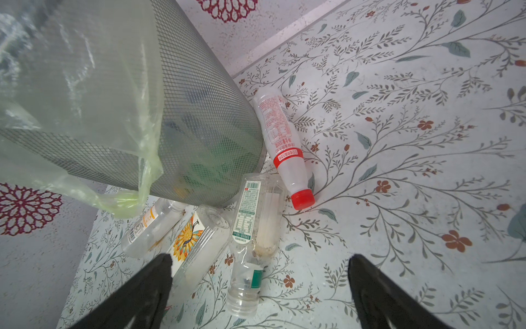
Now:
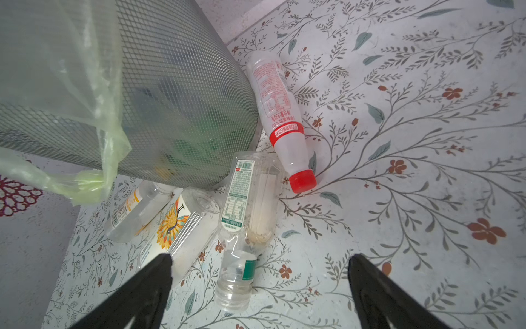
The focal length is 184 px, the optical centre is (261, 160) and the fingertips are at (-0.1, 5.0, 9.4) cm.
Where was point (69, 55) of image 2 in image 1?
[129, 107]
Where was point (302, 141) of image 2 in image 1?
[302, 165]
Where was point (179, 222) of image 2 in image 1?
[194, 236]
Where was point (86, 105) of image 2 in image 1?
[136, 141]
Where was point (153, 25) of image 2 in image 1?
[178, 74]
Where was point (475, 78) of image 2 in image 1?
[443, 113]
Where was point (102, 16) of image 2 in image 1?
[153, 78]
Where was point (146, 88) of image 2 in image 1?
[173, 122]
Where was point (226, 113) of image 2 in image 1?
[236, 140]
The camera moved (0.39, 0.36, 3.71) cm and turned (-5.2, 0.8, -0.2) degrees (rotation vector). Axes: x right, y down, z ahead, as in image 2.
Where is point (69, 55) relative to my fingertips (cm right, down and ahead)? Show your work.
Match in image 1: (129, 107)
Lens distortion: small
Corrected for the turn = (129, 107) rotated by (5.2, -0.8, 0.2) degrees = (121, 87)
Disparity in x = 121 − 69 = 52 px
Pixels from centre = 121 − 261 = -140 px
Depth = (focal length × move right − pixels from centre × move ahead) ÷ disparity = (184 × 0.39 − (-140) × 3.71) ÷ 52 = (71.76 − (-519.4)) ÷ 52 = 591.16 ÷ 52 = 11.4 cm
Right of the camera ≈ -11.9 cm
Down from the camera ≈ -6.1 cm
Offset = (right, down, depth) − fingertips = (-11.9, -6.1, 11.4) − (-0.1, 5.0, 9.4) = (-11.8, -11.1, 2.0) cm
Between the fingers? no
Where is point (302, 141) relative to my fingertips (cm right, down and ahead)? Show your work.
Match in image 1: (302, 165)
Lens distortion: small
Corrected for the turn = (302, 165) rotated by (5.2, -0.8, 0.2) degrees = (299, 148)
Disparity in y = 148 − 141 = 7 px, too small to triangulate
Depth by eye ≈ 22.6 cm
Right of the camera ≈ 5.1 cm
Down from the camera ≈ -2.1 cm
Offset = (right, down, depth) − fingertips = (5.1, -2.1, 22.6) − (-0.1, 5.0, 9.4) = (5.2, -7.1, 13.2) cm
Between the fingers? no
